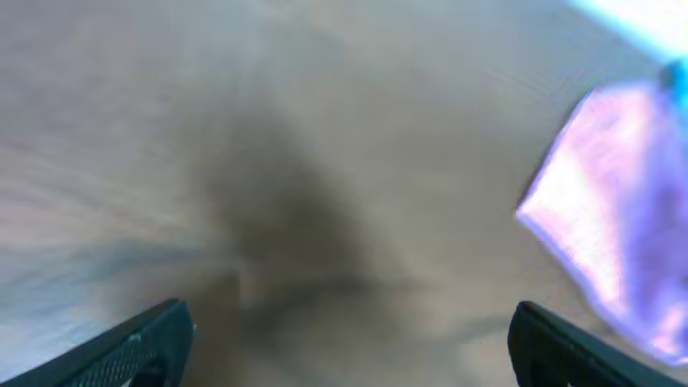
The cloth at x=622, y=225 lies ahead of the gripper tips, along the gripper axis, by 0.219 m.
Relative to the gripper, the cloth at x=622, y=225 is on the right.
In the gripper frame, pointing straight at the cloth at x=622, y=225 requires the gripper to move down.
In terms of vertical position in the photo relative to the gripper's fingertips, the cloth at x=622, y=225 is further up.
